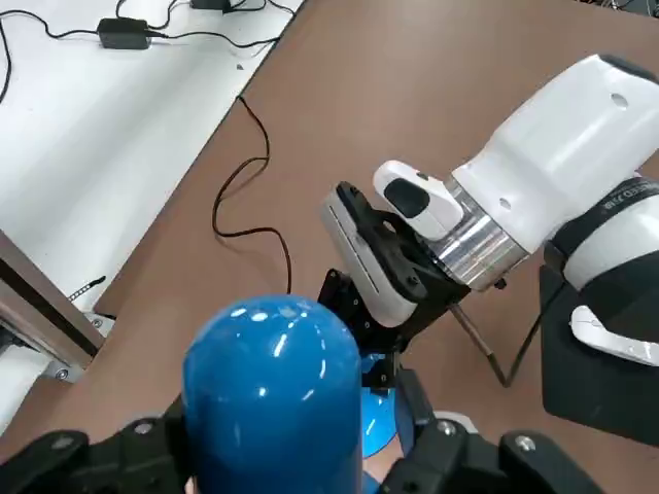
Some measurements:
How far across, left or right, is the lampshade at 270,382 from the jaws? left 0.7 cm
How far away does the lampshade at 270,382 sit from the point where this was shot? 10.5 cm
